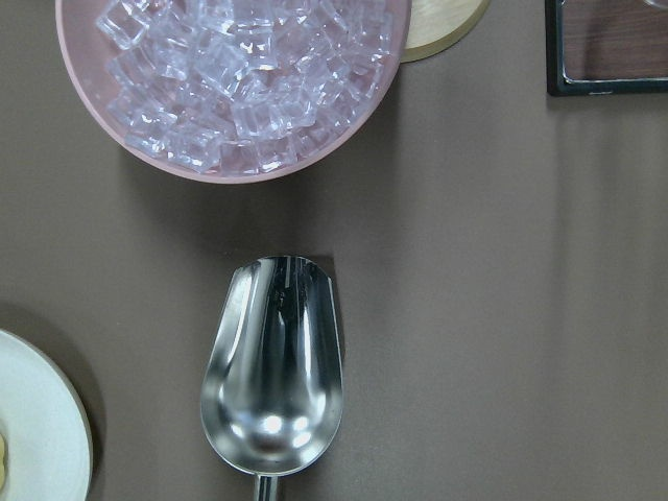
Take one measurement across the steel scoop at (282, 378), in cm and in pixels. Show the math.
Physical size ≈ 9.4 cm
Edges: (205, 378), (341, 378)
Apparent size = 341 - 205 = 136 px
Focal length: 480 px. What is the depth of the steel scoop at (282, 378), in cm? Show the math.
Distance = focal length · physical size / apparent size = 480 · 9.4 / 136 = 33.2 cm
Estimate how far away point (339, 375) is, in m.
0.338
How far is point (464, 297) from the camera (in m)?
0.356
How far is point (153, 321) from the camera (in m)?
0.368
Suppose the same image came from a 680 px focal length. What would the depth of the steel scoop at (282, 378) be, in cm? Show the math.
Distance = focal length · physical size / apparent size = 680 · 9.4 / 136 = 47.0 cm
